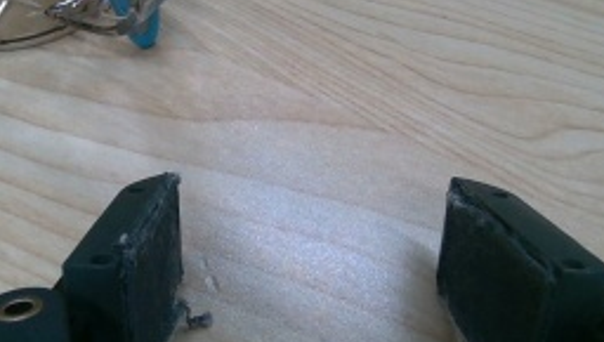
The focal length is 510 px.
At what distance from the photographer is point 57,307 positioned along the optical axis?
6.0cm

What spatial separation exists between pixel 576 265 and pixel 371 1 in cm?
10.7

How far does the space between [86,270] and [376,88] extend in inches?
3.69

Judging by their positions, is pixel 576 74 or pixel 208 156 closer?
pixel 208 156

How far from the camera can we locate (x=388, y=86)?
5.39 inches

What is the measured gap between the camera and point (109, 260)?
0.208 feet

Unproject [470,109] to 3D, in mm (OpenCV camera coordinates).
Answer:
(43, -15, 134)

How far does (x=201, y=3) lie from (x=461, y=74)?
2.98 inches

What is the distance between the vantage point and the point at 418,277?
10.8 centimetres

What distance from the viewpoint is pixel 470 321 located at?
92 millimetres

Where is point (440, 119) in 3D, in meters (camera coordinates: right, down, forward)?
(0.034, -0.013, 0.132)

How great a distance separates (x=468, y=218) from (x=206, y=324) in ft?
0.175

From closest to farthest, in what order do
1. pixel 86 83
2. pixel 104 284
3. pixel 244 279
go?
pixel 104 284 < pixel 244 279 < pixel 86 83

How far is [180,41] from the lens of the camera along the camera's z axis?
14.1 centimetres

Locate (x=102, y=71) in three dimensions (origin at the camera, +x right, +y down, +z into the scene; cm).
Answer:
(-5.3, -2.6, 13.4)

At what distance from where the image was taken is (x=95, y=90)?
130 mm

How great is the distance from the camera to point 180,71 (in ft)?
0.444

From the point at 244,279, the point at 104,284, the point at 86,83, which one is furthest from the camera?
the point at 86,83

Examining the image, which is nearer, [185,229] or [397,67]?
[185,229]

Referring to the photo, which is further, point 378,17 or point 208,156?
point 378,17

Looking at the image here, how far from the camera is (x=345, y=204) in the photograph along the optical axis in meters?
0.117

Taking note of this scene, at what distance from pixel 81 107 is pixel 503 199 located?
0.100 metres

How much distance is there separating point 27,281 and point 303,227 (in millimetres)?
59
